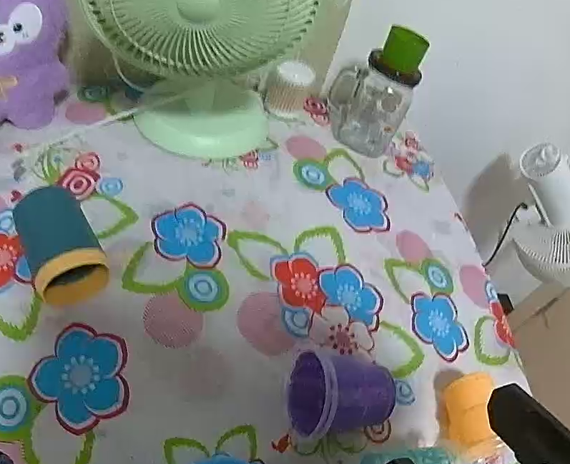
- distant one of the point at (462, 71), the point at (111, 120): point at (462, 71)
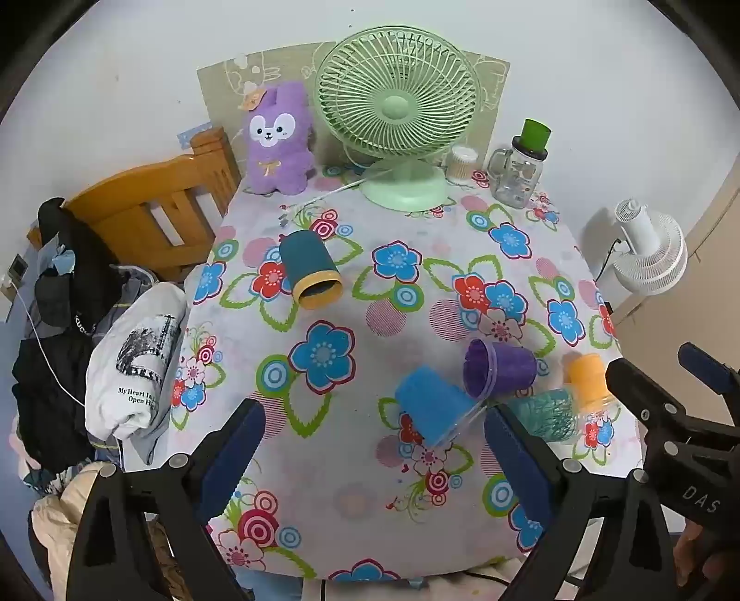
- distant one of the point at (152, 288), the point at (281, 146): point at (152, 288)
